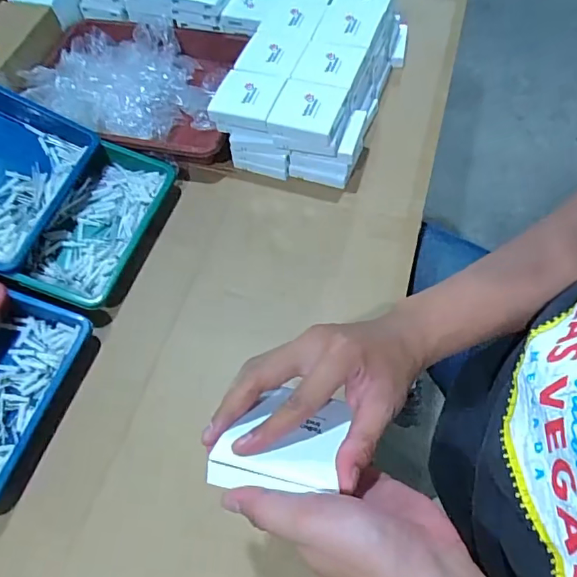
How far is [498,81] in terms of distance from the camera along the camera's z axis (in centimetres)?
176.2

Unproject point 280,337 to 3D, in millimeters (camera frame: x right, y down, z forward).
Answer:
(-9, 60, 593)

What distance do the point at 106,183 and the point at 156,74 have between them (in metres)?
0.188

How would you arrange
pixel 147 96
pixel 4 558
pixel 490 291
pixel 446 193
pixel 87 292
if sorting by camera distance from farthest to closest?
pixel 446 193 > pixel 147 96 > pixel 87 292 > pixel 4 558 > pixel 490 291

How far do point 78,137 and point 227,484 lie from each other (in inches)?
21.47

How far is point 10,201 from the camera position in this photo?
2.006 feet

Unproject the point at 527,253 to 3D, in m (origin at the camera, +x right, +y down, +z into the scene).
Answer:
(0.193, -0.028, 0.390)

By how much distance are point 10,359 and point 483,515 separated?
516mm

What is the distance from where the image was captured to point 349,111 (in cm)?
64.0

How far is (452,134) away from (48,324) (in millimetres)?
1467

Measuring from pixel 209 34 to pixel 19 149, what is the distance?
1.116 feet

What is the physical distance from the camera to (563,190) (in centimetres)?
160.5

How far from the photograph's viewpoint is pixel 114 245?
632 mm

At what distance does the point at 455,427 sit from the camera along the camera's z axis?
411 millimetres

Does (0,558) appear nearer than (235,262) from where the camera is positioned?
Yes

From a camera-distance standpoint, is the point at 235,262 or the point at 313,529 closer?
the point at 313,529

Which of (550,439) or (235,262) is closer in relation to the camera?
(550,439)

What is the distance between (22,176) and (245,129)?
299 millimetres

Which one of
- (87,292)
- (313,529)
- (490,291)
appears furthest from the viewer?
(87,292)

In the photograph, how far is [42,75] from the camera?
704mm

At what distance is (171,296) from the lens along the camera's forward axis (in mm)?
595

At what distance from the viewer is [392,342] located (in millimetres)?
342

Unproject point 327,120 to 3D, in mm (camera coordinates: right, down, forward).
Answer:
(49, -211, 602)
